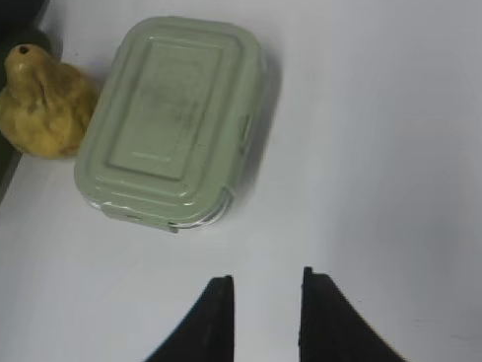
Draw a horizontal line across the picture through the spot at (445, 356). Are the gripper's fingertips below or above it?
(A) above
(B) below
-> A
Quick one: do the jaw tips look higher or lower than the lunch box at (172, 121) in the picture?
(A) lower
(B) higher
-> A
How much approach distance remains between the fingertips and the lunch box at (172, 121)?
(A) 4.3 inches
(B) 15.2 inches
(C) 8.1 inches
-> C
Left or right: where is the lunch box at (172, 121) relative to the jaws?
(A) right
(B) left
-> B
